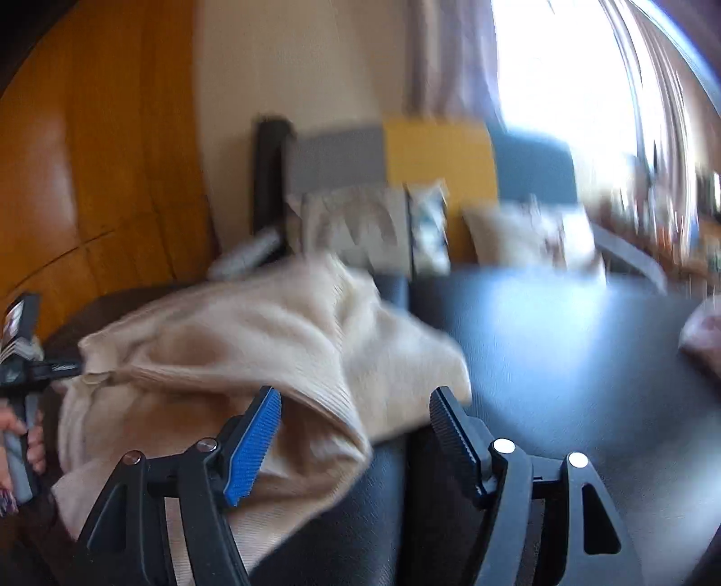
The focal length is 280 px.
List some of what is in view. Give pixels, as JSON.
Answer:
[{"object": "pinkish garment", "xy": [703, 334]}, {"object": "sweater", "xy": [271, 338]}]

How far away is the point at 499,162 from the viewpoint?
2.527 feet

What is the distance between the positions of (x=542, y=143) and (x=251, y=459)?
121.2 cm

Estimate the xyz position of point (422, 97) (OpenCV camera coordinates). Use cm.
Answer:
(27.1, -87.0, 84.9)

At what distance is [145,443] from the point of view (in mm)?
129

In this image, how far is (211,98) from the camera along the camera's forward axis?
3.072ft

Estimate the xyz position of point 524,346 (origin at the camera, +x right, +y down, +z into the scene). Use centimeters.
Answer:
(17.1, 3.4, 24.2)

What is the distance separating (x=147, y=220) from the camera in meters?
0.806

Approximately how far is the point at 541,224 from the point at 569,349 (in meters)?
0.672

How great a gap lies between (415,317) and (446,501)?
0.213 m

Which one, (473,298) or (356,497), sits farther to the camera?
(473,298)

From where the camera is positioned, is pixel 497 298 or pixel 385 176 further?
pixel 385 176

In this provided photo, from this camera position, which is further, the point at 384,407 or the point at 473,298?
the point at 473,298

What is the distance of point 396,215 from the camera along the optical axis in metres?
0.783

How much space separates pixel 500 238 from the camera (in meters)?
0.716

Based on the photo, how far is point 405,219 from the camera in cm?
77.8

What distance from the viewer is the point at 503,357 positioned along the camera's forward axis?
233mm

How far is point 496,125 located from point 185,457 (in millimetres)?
1196
